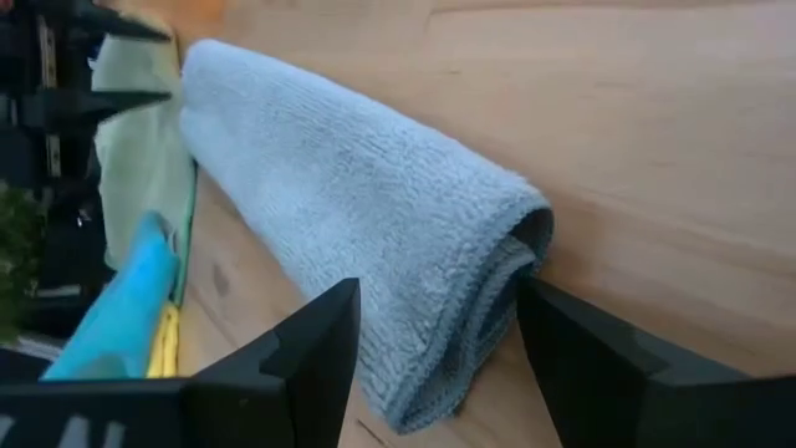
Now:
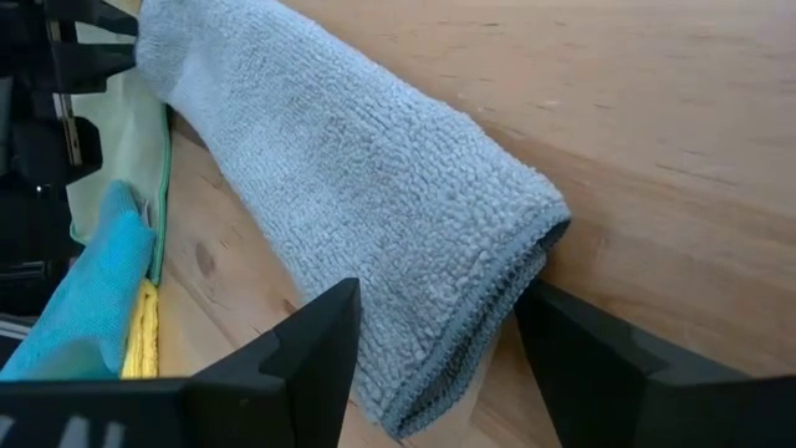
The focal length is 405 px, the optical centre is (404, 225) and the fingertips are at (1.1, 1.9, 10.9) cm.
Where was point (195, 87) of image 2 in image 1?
[219, 143]
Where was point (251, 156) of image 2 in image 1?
[269, 196]
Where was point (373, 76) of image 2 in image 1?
[373, 111]
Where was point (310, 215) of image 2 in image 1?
[321, 239]
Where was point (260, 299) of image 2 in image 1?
[268, 316]
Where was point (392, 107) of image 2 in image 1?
[389, 135]
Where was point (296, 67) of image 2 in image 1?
[307, 114]
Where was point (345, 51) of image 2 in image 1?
[349, 95]
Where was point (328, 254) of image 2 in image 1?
[337, 270]
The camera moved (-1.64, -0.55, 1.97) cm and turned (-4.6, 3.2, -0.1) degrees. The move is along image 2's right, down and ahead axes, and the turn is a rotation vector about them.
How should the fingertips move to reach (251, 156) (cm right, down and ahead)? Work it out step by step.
In image 1: (269, 196)
Lens distortion: small
Without the rotation = (269, 196) rotated by (4.6, -3.2, 0.1) degrees = (242, 162)
Disparity in x = 242 - 251 = -9 px, too small to triangulate
Estimated depth ≈ 17.5 cm
Right of the camera = (x - centre x) * depth / focal length = (251 - 404) * 17.5 / 405 = -6.6 cm
Down from the camera = (y - centre y) * depth / focal length = (156 - 225) * 17.5 / 405 = -3.0 cm
Offset = (right, down, depth) - fingertips = (-6.6, -3.0, 17.5) - (1.1, 1.9, 10.9) = (-7.7, -4.9, 6.6) cm
If I closed now, would that point be between the fingertips? no
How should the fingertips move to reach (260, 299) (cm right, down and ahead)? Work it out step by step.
In image 1: (268, 316)
Lens distortion: small
Without the rotation = (268, 316) rotated by (4.6, -3.2, 0.1) degrees = (244, 284)
Disparity in x = 244 - 260 = -16 px
Pixels from centre = 244 - 404 = -160 px
Depth = (focal length * move right - pixels from centre * move ahead) / disparity = (405 * (-1.64) - (-160) * 1.97) / (-16) = (-664.2 - (-315.2)) / (-16) = -349 / (-16) = 21.8 cm
Right of the camera = (x - centre x) * depth / focal length = (260 - 404) * 21.8 / 405 = -7.8 cm
Down from the camera = (y - centre y) * depth / focal length = (299 - 225) * 21.8 / 405 = 4.0 cm
Offset = (right, down, depth) - fingertips = (-7.8, 4.0, 21.8) - (1.1, 1.9, 10.9) = (-8.9, 2.1, 10.9) cm
If I closed now, would that point be between the fingertips? no
